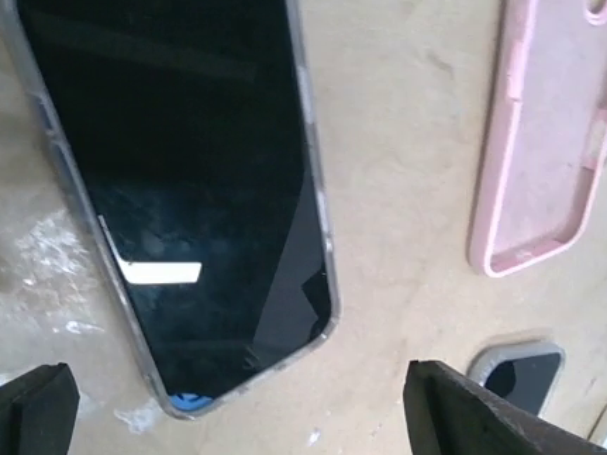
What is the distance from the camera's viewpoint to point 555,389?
1.298 ft

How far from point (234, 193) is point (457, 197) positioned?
0.383ft

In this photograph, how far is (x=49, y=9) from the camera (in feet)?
0.457

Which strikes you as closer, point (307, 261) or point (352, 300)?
point (307, 261)

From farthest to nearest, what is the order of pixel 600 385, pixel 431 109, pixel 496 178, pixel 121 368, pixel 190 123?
1. pixel 600 385
2. pixel 496 178
3. pixel 431 109
4. pixel 121 368
5. pixel 190 123

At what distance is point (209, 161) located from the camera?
175 mm

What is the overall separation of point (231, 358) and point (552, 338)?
23.8cm

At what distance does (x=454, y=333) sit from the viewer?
29.8 centimetres

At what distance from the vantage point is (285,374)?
23.8 cm

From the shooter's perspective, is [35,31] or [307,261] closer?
[35,31]

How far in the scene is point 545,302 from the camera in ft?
1.122

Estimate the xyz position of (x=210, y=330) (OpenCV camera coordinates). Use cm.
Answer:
(-3.1, 3.4, 19.6)

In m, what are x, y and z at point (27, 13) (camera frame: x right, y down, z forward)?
(-0.063, -0.048, 0.137)

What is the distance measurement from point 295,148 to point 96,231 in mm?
66

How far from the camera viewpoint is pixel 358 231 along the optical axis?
0.234 metres

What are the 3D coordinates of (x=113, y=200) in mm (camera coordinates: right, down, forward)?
(-51, -7, 162)

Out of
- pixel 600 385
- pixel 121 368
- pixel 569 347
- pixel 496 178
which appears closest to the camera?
pixel 121 368

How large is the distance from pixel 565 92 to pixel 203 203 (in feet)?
0.594

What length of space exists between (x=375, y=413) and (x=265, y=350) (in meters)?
0.095

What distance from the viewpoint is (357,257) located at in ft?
0.782

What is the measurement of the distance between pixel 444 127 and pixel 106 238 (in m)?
0.140

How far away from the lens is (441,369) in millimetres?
135

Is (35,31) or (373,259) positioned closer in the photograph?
(35,31)
